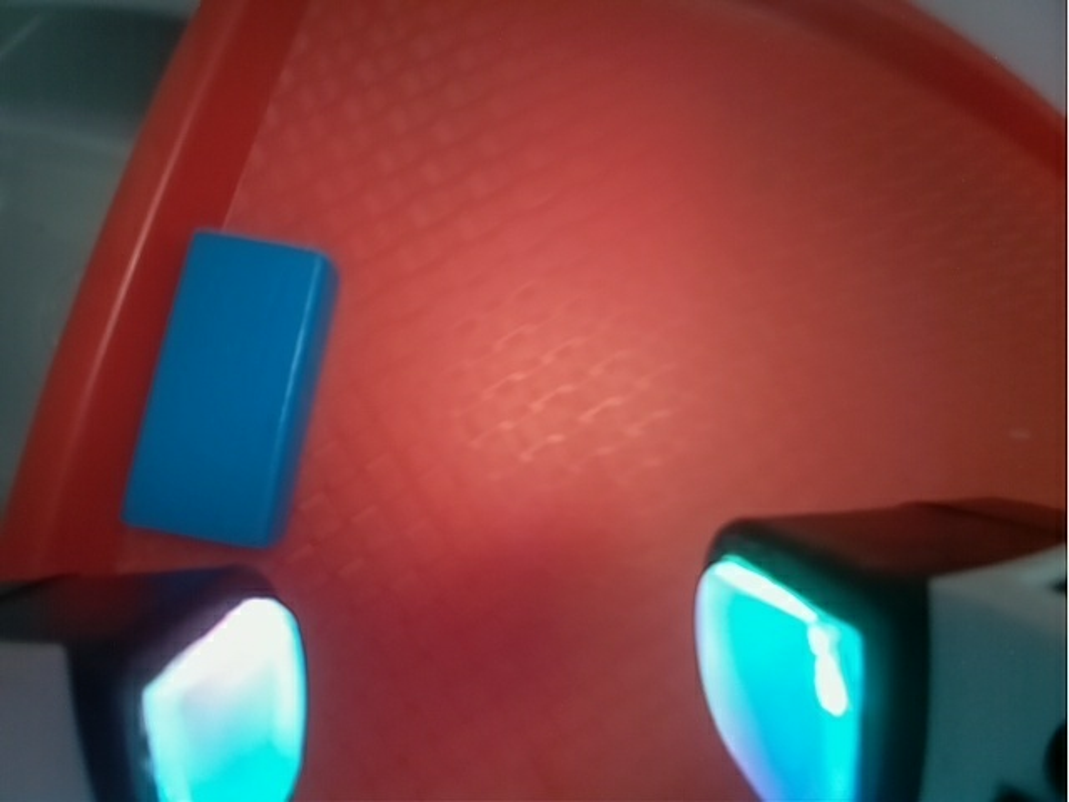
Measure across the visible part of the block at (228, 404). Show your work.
Physical span ≈ 5.8 cm
Opposite edges: (198, 539), (265, 241)
Span in the image = √((265 - 198)² + (539 - 241)²) = 305 px
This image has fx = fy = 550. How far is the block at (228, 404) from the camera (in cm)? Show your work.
Distance = focal length · physical span / span in the image = 550 · 5.8 / 305 = 10.5 cm
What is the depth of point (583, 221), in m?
0.129
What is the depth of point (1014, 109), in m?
0.153
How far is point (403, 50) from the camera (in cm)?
12.7
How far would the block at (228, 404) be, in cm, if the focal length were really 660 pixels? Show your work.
Distance = focal length · physical span / span in the image = 660 · 5.8 / 305 = 12.6 cm
